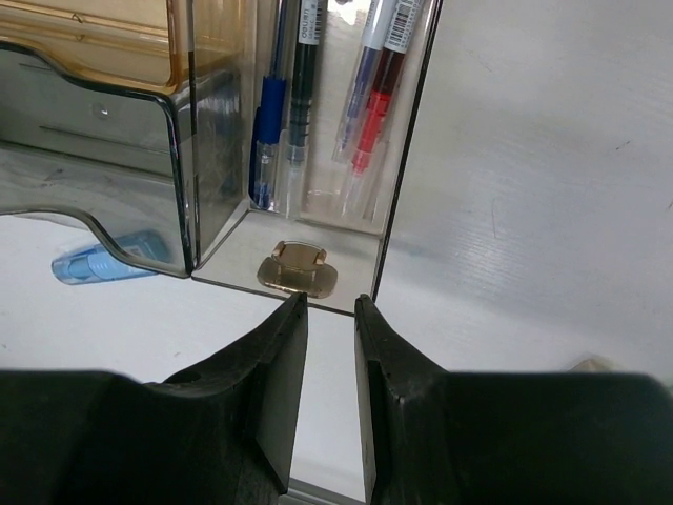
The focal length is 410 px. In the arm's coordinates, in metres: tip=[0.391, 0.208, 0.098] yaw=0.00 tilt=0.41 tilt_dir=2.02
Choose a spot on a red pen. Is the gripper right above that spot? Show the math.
Red pen: at (353, 199)
Spot straight below the gripper: (363, 213)
Gap right in the picture ≈ -0.005 m
Gap up in the picture ≈ 0.008 m
Picture right, in the arm's axes = (cos(yaw), sin(yaw)) = (cos(0.00), sin(0.00)) = (1.000, 0.000)
Picture up, in the arm's axes = (-sin(yaw), cos(yaw)) = (0.000, 1.000)
Move = gap right * picture right + gap up * picture up = -0.005 * (1.000, 0.000) + 0.008 * (0.000, 1.000) = (-0.005, 0.008) m
New position = tip + move = (0.391, 0.208) + (-0.005, 0.008) = (0.386, 0.216) m
Distance to move = sqrt((-0.005)^2 + 0.008^2) = 0.009 m
Lined up (within 0.02 m)? 0.009 < 0.02, so yes
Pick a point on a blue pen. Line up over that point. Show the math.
Blue pen: at (372, 28)
Spot straight below the gripper: (363, 213)
Gap right in the picture ≈ 0.004 m
Gap up in the picture ≈ 0.087 m
Picture right, in the arm's axes = (cos(yaw), sin(yaw)) = (cos(0.00), sin(0.00)) = (1.000, 0.000)
Picture up, in the arm's axes = (-sin(yaw), cos(yaw)) = (0.000, 1.000)
Move = gap right * picture right + gap up * picture up = 0.004 * (1.000, 0.000) + 0.087 * (0.000, 1.000) = (0.004, 0.087) m
New position = tip + move = (0.391, 0.208) + (0.004, 0.087) = (0.395, 0.295) m
Distance to move = sqrt(0.004^2 + 0.087^2) = 0.087 m
Lined up before the move (within 0.02 m)? 0.087 >= 0.02, so no
